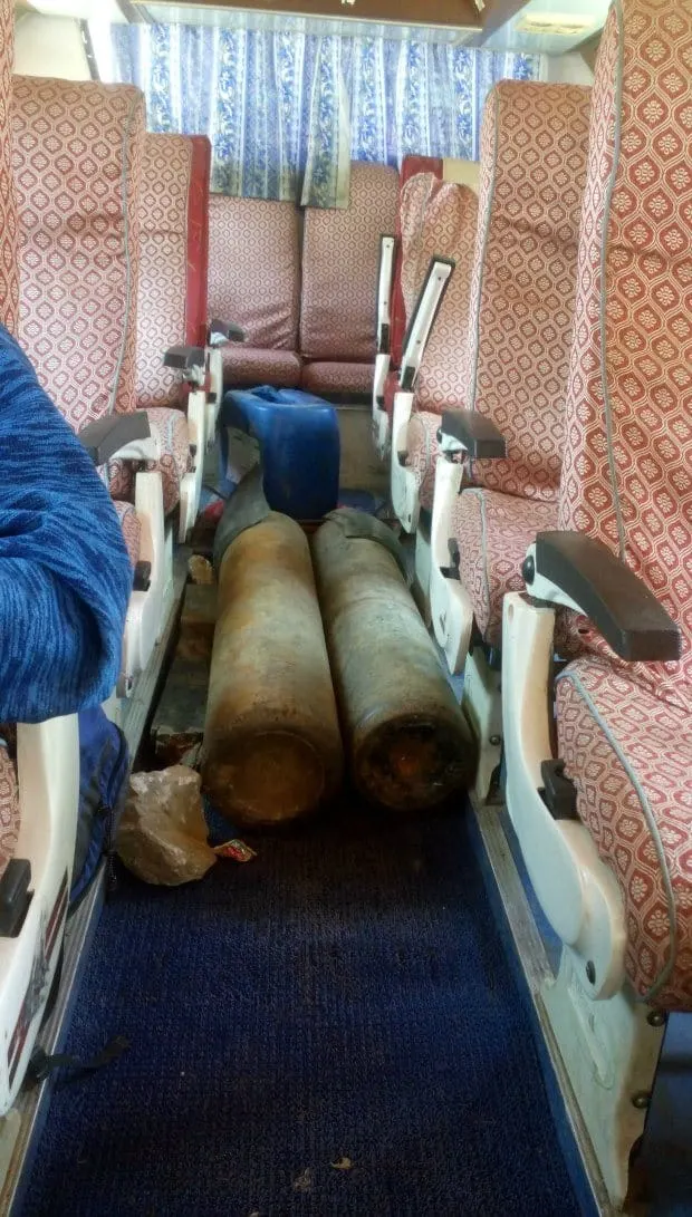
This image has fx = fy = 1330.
Distance from camera: which is greater, the white plastic armrest frame at (531,819) or the passenger seat at (90,296)?
=> passenger seat
What's the camera's distance to the rusty metal gas cylinder at (268,683), in feet? No need to be exact. Leave out the unit.
=> 7
What's the depth of the crumpled brown paper bag at (164,828) in this frame, in feet? No need to be exact. Leave out the unit.
=> 7
depth of the blue floral curtain at (308,98)
Report lengths in feet. No need to be exact. Leave out the unit.
=> 15
dist the white plastic armrest frame at (531,819) to the rusty metal gas cylinder at (268,683), in feet? No need to be exact. Leave out the unit.
=> 2
Where along the depth axis is pixel (356,801), counting from the camera, in feet? No need to be exact. Leave out the unit.
=> 8
the depth at pixel (686,56), in feet? No need to be exact. Leave out the unit.
=> 6
What distance separates pixel (525,424) from the camera, in feet? No need to be exact. Leave out the unit.
=> 8
